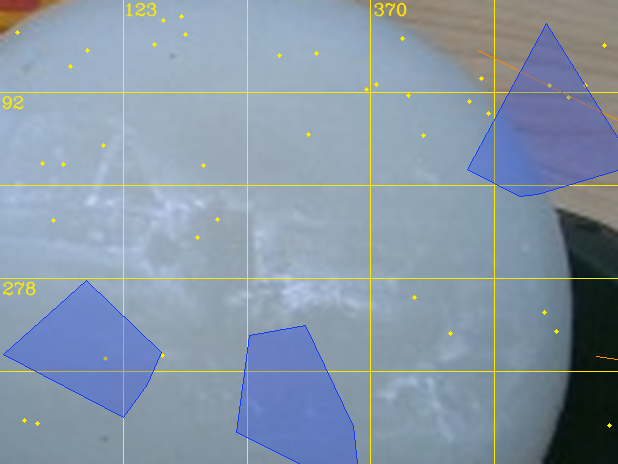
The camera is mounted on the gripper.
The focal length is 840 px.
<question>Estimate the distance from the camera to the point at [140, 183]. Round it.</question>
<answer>~7 cm.</answer>
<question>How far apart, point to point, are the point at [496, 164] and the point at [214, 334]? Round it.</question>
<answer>~3 cm.</answer>
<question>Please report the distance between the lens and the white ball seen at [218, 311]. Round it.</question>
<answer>~7 cm.</answer>
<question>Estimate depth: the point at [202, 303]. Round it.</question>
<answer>~7 cm.</answer>
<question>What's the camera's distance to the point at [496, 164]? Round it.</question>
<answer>~8 cm.</answer>
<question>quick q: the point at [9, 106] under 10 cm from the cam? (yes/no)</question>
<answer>Yes.</answer>
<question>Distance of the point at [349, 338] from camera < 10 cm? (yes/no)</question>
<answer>Yes.</answer>
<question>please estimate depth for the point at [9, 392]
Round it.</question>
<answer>~6 cm.</answer>
